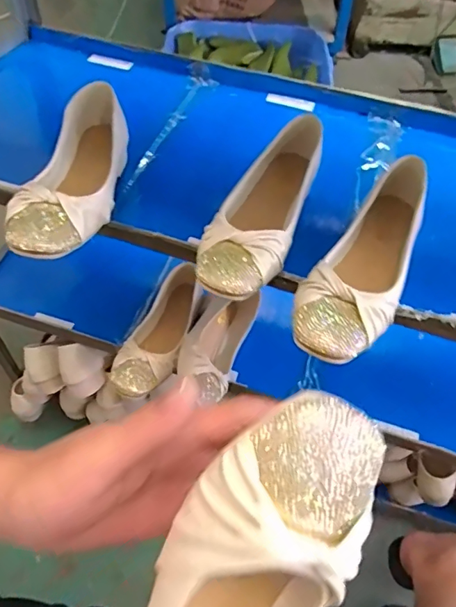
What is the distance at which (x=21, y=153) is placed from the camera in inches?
32.72

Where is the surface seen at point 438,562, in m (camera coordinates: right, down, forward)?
(0.279, 0.345, 0.636)

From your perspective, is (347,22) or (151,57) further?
(347,22)

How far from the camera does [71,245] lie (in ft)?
1.490

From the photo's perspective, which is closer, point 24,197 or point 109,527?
point 109,527

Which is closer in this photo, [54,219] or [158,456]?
[158,456]

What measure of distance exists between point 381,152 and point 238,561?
58.9 cm

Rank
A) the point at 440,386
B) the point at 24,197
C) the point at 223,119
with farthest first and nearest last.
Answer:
the point at 440,386, the point at 223,119, the point at 24,197

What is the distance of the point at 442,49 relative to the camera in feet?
6.155

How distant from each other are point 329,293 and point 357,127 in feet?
1.252

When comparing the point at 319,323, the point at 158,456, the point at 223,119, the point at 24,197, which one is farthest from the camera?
the point at 223,119

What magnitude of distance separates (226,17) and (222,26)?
0.139 metres

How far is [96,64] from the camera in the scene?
75.2cm

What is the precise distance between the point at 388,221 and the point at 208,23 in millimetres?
1639

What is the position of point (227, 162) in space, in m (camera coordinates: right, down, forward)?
(0.000, -0.200, 0.677)

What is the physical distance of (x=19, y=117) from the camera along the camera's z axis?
780mm

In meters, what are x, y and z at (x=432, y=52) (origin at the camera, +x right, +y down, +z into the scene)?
(0.800, -0.982, 1.874)

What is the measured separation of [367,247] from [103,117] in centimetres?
34.6

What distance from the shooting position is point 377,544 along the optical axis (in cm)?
93.2

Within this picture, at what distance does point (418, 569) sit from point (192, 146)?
0.659 meters

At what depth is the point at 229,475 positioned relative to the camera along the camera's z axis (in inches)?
7.67

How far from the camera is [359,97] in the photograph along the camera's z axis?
0.695 meters

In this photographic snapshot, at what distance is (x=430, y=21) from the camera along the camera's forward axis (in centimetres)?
186.2
